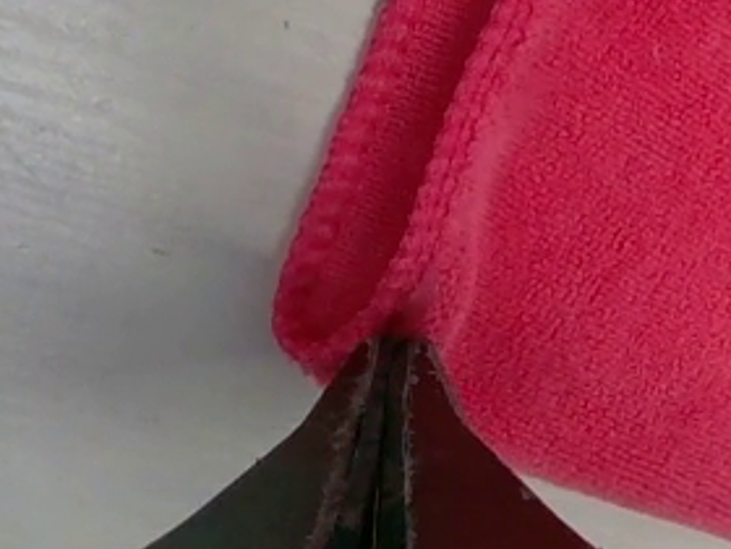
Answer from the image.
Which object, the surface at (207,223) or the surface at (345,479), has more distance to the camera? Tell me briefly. The surface at (207,223) is more distant.
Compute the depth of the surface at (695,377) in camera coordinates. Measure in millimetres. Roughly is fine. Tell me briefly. The camera is 165 mm from the surface at (695,377).
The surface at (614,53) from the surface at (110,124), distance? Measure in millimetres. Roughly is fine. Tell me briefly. The distance is about 72 mm.
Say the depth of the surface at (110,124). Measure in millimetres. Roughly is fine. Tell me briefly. About 143 mm.
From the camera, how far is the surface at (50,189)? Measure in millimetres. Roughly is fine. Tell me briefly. The camera is 145 mm from the surface at (50,189).
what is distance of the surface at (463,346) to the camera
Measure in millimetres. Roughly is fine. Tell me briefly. Roughly 158 mm from the viewpoint.
